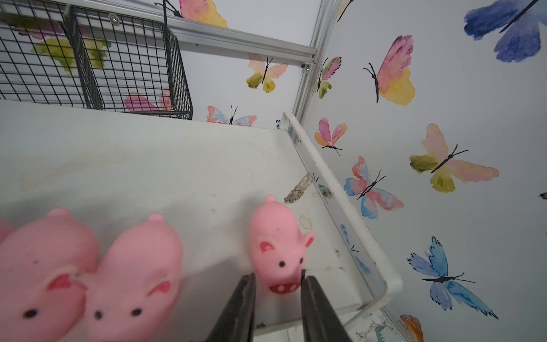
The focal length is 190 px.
1. What movement along the gripper's own three axes takes its tips to the end pig at 277,239? Answer in centimetres.
Looks like 0 cm right, 2 cm up and 1 cm forward.
